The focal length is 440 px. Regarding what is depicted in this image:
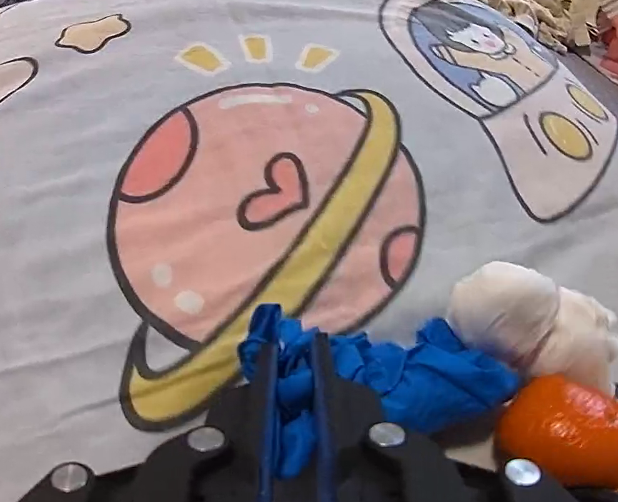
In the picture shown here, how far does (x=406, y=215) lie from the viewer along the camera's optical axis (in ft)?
0.656

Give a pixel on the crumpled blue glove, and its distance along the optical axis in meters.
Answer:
(404, 378), 0.131 meters

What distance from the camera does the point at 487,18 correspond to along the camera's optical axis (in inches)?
14.90

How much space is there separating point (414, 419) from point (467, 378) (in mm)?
22

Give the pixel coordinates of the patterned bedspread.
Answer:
(18, 131)

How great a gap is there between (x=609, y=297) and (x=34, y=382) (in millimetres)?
260

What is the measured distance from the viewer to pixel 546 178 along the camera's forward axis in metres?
0.234

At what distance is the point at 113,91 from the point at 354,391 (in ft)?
0.691

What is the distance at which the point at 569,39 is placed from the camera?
2.500 feet

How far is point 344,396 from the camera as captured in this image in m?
0.097

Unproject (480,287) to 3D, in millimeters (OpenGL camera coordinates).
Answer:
(59, -13, -144)

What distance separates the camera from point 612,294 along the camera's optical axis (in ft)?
0.626

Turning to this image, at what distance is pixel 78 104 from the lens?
0.209 m

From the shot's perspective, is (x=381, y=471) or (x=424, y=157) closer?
(x=381, y=471)

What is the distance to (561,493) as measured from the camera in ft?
0.200

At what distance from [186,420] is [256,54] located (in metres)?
0.223

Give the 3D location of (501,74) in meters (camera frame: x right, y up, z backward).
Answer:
(0.151, 0.136, -0.299)

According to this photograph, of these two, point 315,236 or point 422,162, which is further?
point 422,162

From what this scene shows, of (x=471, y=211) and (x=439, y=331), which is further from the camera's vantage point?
(x=471, y=211)
